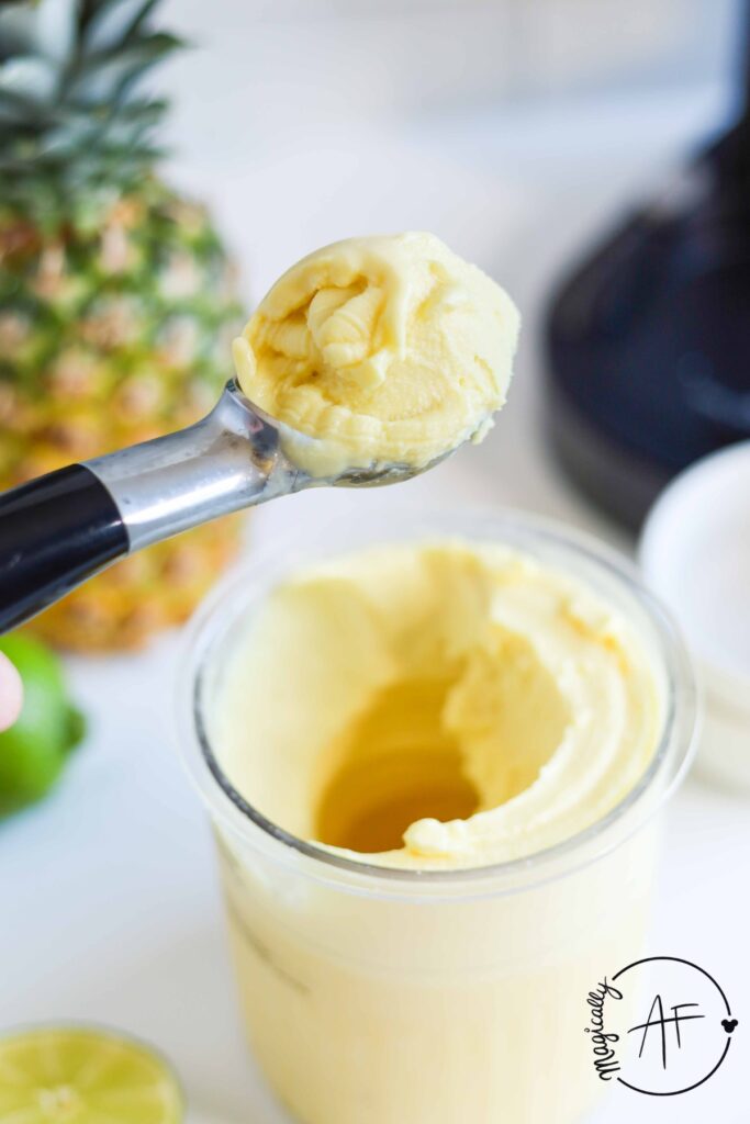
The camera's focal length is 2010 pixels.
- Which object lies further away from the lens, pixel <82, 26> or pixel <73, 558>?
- pixel <82, 26>
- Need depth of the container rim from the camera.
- approximately 362 mm
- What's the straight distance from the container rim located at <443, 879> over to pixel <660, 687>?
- approximately 74 mm
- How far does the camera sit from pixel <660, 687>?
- approximately 410 mm
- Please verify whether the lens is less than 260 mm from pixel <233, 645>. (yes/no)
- no
